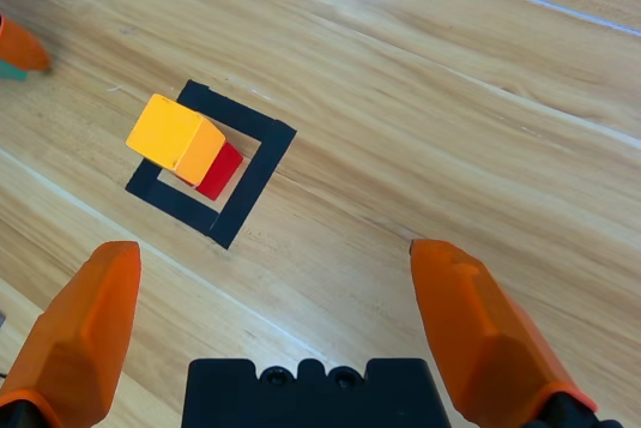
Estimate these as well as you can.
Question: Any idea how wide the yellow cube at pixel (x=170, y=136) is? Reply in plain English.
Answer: To fit around the yellow cube at pixel (x=170, y=136), the fingers should spread 5.2 centimeters.

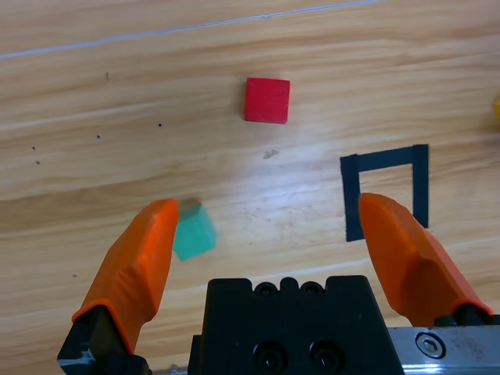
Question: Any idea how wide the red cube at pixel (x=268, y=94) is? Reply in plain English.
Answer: To fit around the red cube at pixel (x=268, y=94), the fingers should spread 4.0 centimeters.

